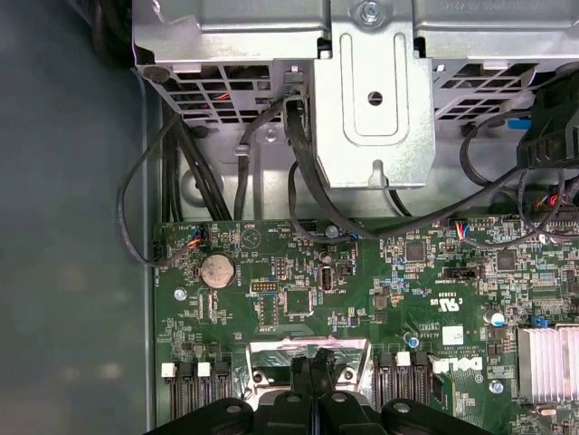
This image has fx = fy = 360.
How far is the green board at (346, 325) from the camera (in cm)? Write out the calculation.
True span ≈ 22.9 cm
Edges: (154, 323), (516, 328)
Span in pixels = √((516 − 154)² + (328 − 323)²) = 362 px
Distance from the camera = focal length × true span / span in pixels = 360 × 22.9 / 362 = 22.8 cm
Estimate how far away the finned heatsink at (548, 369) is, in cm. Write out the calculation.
True span ≈ 4.4 cm
Edges: (548, 329), (548, 401)
Span in pixels = 401 − 329 = 72 px
Distance from the camera = focal length × true span / span in pixels = 360 × 4.4 / 72 = 22.0 cm
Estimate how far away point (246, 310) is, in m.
0.223
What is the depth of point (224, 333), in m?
0.223
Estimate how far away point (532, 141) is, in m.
0.173
